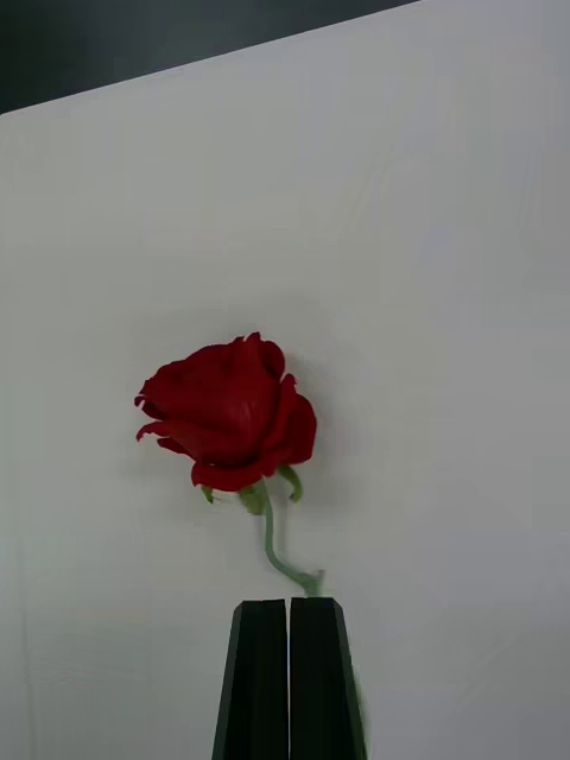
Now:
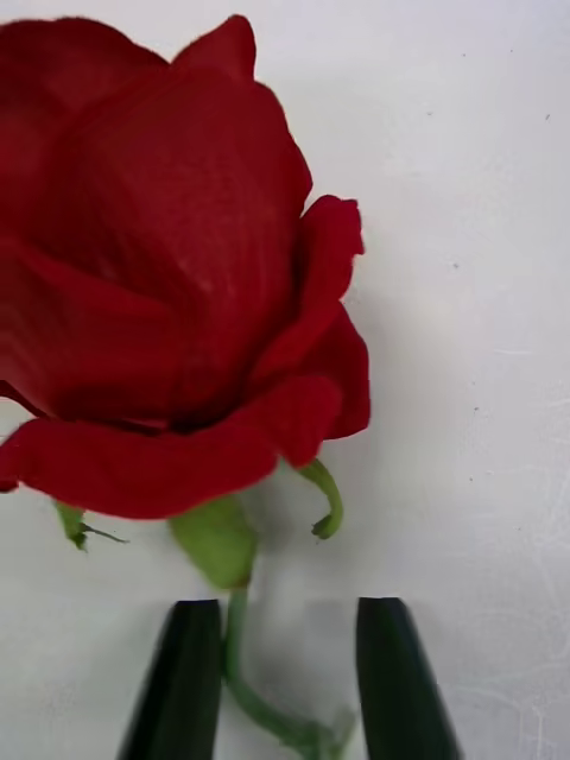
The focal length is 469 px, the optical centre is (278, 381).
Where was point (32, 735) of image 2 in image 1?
[210, 581]
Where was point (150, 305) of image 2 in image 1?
[234, 434]
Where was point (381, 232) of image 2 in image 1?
[326, 364]
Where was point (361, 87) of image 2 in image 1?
[311, 298]
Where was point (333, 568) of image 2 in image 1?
[319, 509]
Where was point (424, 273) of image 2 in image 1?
[346, 381]
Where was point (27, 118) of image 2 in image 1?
[196, 389]
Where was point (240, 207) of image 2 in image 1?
[255, 404]
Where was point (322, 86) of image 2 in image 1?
[293, 300]
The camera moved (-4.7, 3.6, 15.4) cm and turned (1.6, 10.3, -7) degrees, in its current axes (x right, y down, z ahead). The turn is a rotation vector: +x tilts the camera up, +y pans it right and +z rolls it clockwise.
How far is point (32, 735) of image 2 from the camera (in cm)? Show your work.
Same point in image 1: (210, 581)
Lens distortion: small
With the camera's turn undone = (210, 581) rotated by (-1.6, -10.3, 7) degrees = (93, 591)
Shift in y = 591 - 735 = -144 px
Pixels from centre = 591 - 381 = 210 px
Depth = (focal length * move down - pixels from centre * move ahead) / shift = (469 * 3.6 - 210 * 15.4) / (-144) = (1688.4 - 3234) / (-144) = -1545.6 / (-144) = 10.7 cm
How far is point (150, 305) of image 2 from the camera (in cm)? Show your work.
Same point in image 1: (234, 434)
Lens distortion: small
With the camera's turn undone = (234, 434) rotated by (-1.6, -10.3, 7) degrees = (139, 438)
Shift in y = 438 - 305 = 133 px
Pixels from centre = 438 - 381 = 57 px
Depth = (focal length * move down - pixels from centre * move ahead) / shift = (469 * 3.6 - 57 * 15.4) / 133 = (1688.4 - 877.8) / 133 = 810.6 / 133 = 6.1 cm
